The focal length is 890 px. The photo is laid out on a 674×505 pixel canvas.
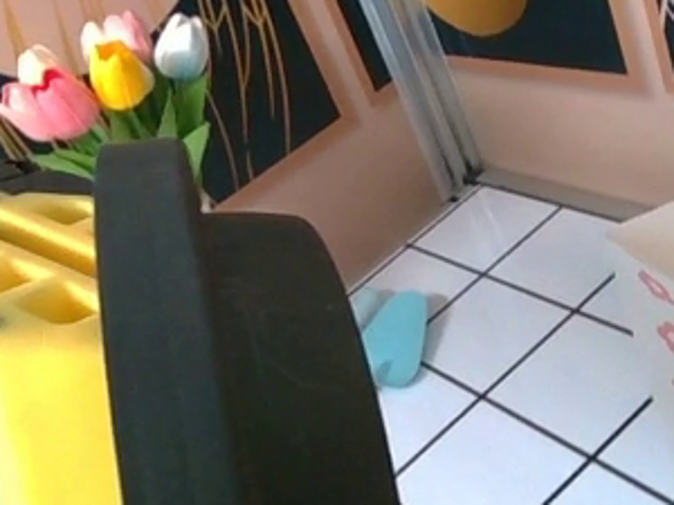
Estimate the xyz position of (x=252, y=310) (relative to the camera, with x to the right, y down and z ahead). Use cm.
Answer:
(-0.8, 0.5, 8.0)

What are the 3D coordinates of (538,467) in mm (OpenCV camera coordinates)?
(126, 136, 570)

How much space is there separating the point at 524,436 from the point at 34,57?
1.351 feet

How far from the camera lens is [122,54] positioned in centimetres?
53.5

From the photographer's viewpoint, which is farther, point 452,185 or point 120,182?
point 452,185

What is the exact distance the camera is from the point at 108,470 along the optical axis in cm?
11.4

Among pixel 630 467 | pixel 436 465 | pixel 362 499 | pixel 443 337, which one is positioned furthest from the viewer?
pixel 443 337

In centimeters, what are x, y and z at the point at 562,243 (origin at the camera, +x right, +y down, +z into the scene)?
(18.4, -0.7, 74.4)

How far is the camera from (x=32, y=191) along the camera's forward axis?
0.158m

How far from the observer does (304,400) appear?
0.248 feet

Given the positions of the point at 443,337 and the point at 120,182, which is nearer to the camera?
the point at 120,182

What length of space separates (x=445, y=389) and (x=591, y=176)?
0.254 m

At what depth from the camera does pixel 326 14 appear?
32.26 inches

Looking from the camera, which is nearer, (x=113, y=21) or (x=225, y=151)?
(x=113, y=21)

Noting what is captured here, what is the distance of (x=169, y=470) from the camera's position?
63 millimetres

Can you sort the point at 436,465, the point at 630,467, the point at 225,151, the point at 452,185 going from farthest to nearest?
the point at 452,185
the point at 225,151
the point at 436,465
the point at 630,467

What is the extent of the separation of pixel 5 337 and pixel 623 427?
52.1 centimetres

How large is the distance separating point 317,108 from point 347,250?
0.474 ft

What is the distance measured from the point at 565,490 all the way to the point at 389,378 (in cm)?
17.5

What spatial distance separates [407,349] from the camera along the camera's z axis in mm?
693

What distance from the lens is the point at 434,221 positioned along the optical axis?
0.848 meters

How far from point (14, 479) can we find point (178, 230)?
2.21 inches

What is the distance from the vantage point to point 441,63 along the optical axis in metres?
0.861
